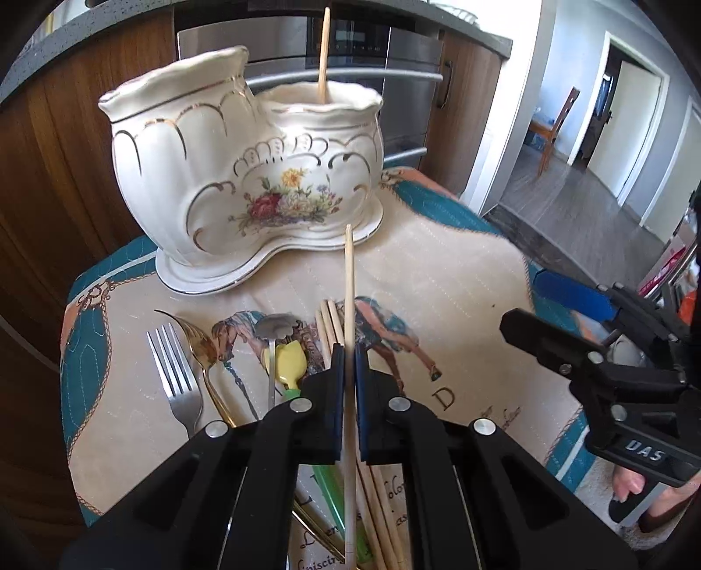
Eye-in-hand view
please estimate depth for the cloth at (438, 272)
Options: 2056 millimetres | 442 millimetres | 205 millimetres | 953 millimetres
205 millimetres
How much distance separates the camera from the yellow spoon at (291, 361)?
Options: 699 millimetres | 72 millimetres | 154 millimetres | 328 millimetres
154 millimetres
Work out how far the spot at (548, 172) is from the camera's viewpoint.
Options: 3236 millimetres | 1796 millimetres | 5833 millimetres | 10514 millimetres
1796 millimetres
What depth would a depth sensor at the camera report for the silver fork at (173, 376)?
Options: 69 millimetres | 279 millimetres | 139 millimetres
139 millimetres
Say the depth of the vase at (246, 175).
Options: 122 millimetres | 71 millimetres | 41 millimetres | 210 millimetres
122 millimetres
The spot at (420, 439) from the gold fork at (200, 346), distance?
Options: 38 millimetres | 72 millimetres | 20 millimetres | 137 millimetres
137 millimetres
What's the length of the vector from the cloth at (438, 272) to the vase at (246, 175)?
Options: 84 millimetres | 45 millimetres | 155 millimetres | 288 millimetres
155 millimetres
